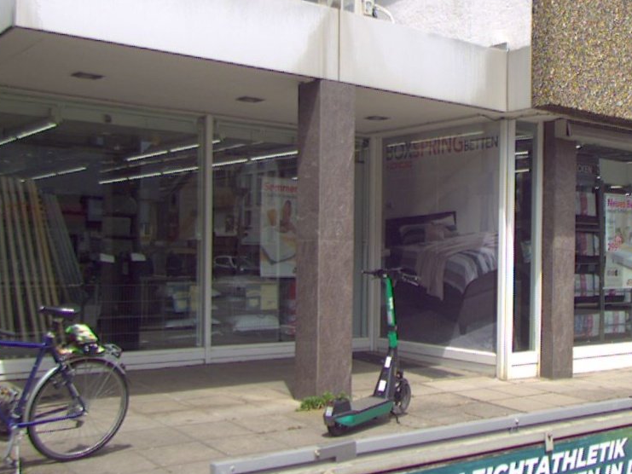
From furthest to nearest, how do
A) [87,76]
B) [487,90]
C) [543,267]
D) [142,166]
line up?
[142,166]
[543,267]
[487,90]
[87,76]

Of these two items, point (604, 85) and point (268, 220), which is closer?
point (604, 85)

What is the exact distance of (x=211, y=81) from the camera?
8230 mm

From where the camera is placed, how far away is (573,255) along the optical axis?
31.4 ft

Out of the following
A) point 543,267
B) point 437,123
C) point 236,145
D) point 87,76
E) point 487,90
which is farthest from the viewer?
point 236,145

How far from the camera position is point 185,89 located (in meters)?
8.60

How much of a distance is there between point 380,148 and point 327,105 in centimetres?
370

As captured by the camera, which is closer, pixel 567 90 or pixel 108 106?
pixel 567 90

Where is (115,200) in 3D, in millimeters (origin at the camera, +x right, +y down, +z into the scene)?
(-4107, -707, 18200)

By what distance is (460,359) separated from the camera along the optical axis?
993cm

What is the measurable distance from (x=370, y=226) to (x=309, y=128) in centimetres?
356

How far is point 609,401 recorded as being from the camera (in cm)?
790

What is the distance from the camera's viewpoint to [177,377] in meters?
8.89

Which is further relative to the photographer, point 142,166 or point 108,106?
point 142,166

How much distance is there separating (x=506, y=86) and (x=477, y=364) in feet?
10.1

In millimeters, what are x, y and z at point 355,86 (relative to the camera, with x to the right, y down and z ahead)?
(385, -1332, 7880)

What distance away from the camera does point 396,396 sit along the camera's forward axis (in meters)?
7.32

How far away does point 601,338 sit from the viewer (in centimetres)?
1060

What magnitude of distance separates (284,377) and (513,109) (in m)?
3.74

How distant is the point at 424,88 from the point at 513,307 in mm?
4086

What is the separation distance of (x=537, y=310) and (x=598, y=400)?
1.69 metres

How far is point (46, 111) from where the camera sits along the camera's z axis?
377 inches

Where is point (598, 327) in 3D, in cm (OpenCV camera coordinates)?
(393, 121, 1139)
